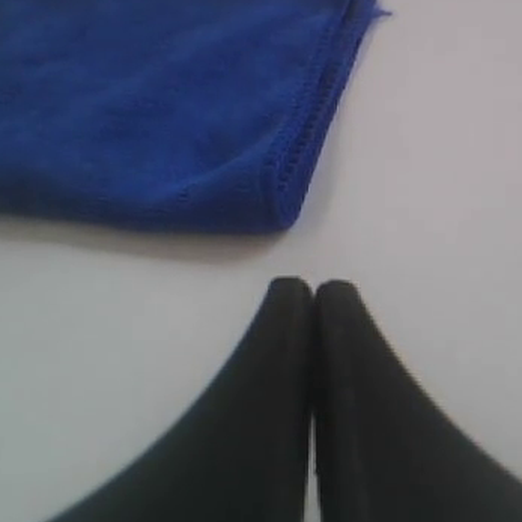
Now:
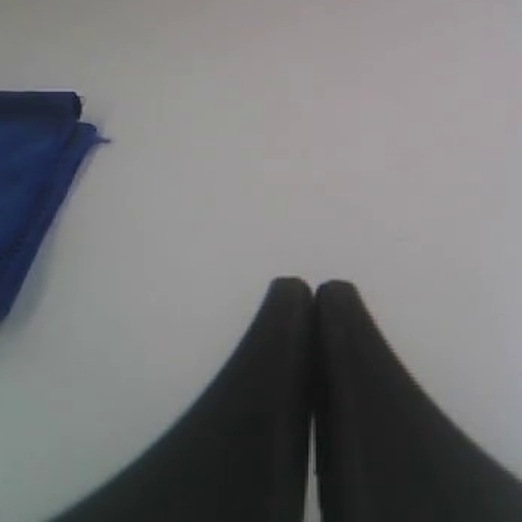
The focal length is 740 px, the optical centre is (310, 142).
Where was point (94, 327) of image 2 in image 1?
[389, 238]
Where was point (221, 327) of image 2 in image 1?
out of view
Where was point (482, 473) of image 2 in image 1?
on the gripper
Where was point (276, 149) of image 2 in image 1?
out of view
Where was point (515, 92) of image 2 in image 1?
out of view
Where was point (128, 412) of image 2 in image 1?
[436, 348]
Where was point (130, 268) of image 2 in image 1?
[424, 171]
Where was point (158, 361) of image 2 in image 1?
[467, 290]
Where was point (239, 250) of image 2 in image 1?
out of view
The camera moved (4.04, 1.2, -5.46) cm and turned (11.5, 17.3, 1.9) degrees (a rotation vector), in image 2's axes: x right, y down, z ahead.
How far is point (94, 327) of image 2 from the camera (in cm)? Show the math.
Match in image 1: (389, 238)
Lens distortion: small
With the camera's turn undone = (389, 238) rotated by (-11.5, -17.3, -1.9) degrees = (167, 400)
Parallax in x = 167 - 94 = 73 px
Pixels from centre = 167 - 310 = -143 px
Depth = (focal length * move right - pixels from centre * move ahead) / parallax = (740 * 4.04 - (-143) * (-5.46)) / 73 = (2989.6 - 780.78) / 73 = 2208.82 / 73 = 30.3 cm
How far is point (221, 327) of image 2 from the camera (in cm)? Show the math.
Match in image 1: out of view, so can't triangulate
Depth: about 30.7 cm
